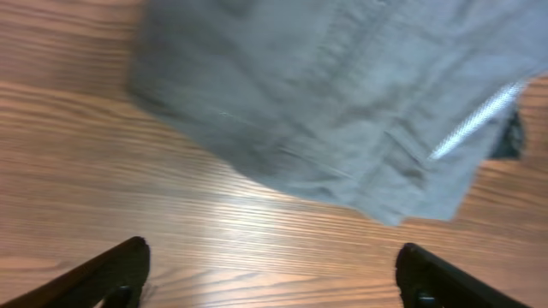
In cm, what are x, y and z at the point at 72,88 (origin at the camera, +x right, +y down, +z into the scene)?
(-14.7, -4.8, 20.0)

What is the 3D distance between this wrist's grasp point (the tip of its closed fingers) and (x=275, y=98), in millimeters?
147

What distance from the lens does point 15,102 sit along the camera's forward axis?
0.199m

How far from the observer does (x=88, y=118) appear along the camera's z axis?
0.209 meters

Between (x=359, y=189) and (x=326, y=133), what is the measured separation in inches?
2.65

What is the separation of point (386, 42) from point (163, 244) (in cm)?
26.2

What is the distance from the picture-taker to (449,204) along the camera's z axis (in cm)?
27.9

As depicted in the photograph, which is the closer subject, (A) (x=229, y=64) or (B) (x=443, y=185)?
(A) (x=229, y=64)

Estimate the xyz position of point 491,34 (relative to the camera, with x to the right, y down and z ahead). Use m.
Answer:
(0.171, -0.095, 0.218)

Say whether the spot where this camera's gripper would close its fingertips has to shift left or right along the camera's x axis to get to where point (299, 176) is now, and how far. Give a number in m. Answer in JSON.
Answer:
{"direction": "right", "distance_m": 0.023}

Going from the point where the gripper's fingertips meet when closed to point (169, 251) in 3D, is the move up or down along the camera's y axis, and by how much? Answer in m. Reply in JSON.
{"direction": "down", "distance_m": 0.060}

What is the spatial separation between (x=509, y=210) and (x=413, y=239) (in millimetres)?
109

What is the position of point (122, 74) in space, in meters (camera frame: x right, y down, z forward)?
(-0.111, -0.058, 0.200)

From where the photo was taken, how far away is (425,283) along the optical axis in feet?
0.255

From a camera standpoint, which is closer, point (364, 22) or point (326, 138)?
point (364, 22)

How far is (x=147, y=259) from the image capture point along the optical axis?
9.7 centimetres

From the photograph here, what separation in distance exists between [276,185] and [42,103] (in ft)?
0.625

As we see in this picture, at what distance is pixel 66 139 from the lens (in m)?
0.214

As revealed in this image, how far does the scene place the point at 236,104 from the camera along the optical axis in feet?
0.716

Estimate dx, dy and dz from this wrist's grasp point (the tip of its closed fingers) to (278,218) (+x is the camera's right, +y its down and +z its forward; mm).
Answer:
(4, 28, 172)

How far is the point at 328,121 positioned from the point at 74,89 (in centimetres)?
19.4

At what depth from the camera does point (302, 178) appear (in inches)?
9.91

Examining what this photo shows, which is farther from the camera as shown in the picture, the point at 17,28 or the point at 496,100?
the point at 496,100

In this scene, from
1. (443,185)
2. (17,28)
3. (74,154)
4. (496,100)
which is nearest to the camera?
(17,28)

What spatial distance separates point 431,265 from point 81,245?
289mm

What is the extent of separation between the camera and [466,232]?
304 millimetres

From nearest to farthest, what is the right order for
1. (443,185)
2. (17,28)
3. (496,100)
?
(17,28) < (496,100) < (443,185)
